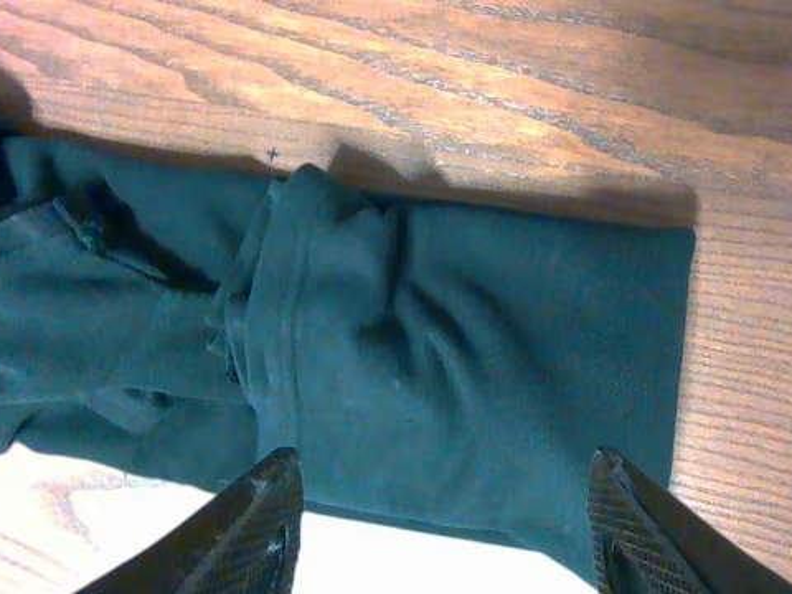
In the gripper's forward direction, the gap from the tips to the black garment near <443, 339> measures 116 millimetres.
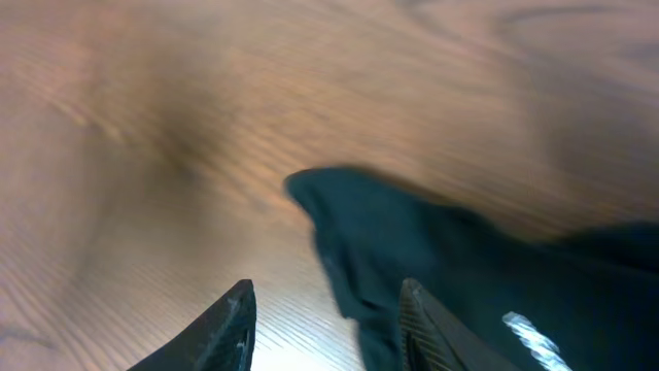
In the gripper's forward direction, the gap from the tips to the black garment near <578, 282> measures 102 millimetres.
